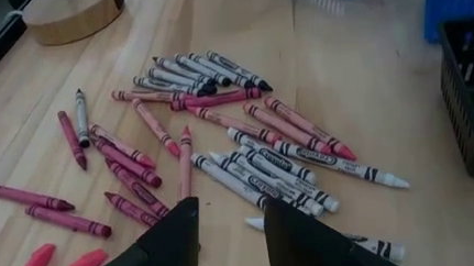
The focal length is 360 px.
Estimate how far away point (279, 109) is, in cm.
29.0
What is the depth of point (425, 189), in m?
0.224
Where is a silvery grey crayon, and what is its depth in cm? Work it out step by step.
Position in the image: (326, 161)
Edge pixels: (273, 146), (410, 185)
Span in pixels = sqrt((410 - 273)^2 + (185 - 146)^2) = 142 px
Physical span: about 9.3 cm
Depth = focal length * physical span / span in pixels = 360 * 9.3 / 142 = 23.6 cm
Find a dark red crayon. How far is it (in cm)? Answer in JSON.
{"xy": [10, 194], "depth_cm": 29.7}
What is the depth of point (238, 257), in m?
0.222
